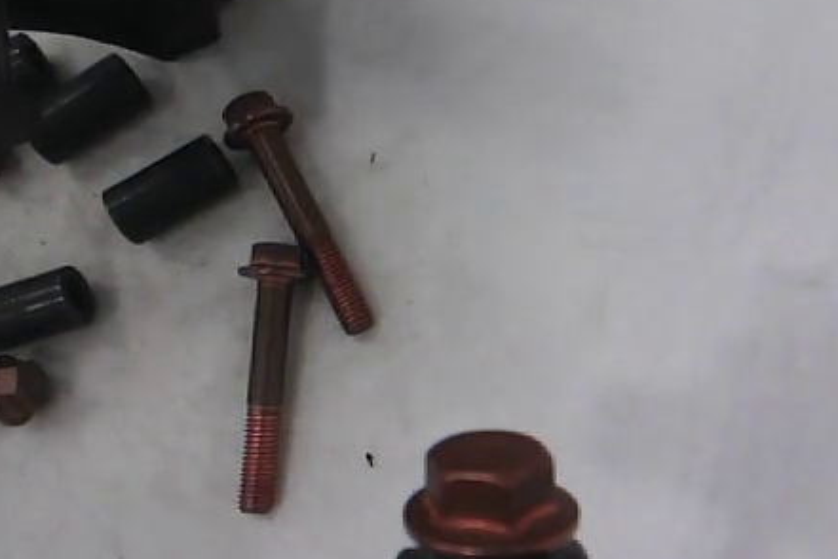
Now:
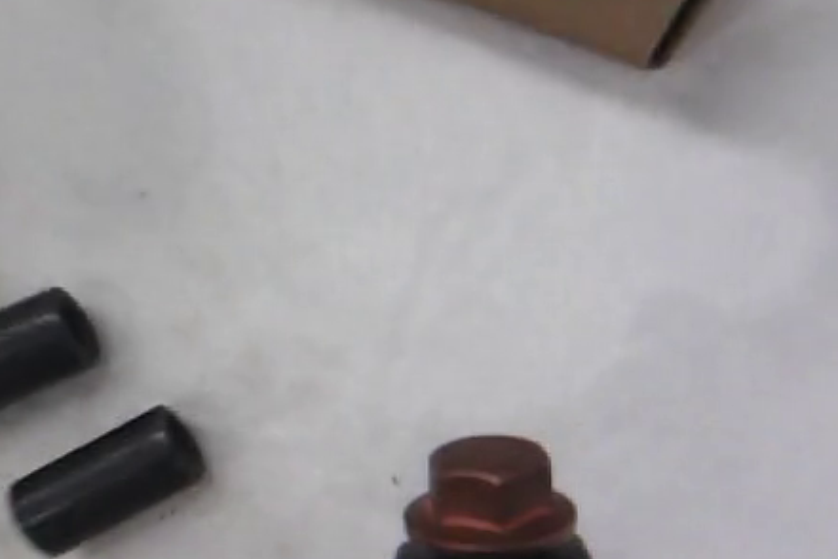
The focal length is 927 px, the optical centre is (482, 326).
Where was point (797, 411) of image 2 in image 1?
[597, 45]
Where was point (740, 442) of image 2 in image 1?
[565, 72]
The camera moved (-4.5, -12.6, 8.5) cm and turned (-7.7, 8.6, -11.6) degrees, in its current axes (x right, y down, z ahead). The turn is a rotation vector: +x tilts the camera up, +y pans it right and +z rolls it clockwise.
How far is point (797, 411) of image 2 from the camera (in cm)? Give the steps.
Same point in image 1: (597, 45)
Lens distortion: small
Corrected for the turn = (597, 45) rotated by (7.7, -8.6, 11.6) degrees = (529, -76)
Disparity in y = -76 - 411 = -487 px
Pixels from centre = -76 - 326 = -402 px
Depth = (focal length * move down - pixels from centre * move ahead) / disparity = (927 * (-12.6) - (-402) * 8.5) / (-487) = (-11680.2 - (-3417)) / (-487) = -8263.2 / (-487) = 17.0 cm
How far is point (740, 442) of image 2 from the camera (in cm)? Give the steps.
Same point in image 1: (565, 72)
Lens distortion: small
Corrected for the turn = (565, 72) rotated by (7.7, -8.6, 11.6) degrees = (491, -56)
Disparity in y = -56 - 442 = -498 px
Pixels from centre = -56 - 326 = -382 px
Depth = (focal length * move down - pixels from centre * move ahead) / disparity = (927 * (-12.6) - (-382) * 8.5) / (-498) = (-11680.2 - (-3247)) / (-498) = -8433.2 / (-498) = 16.9 cm
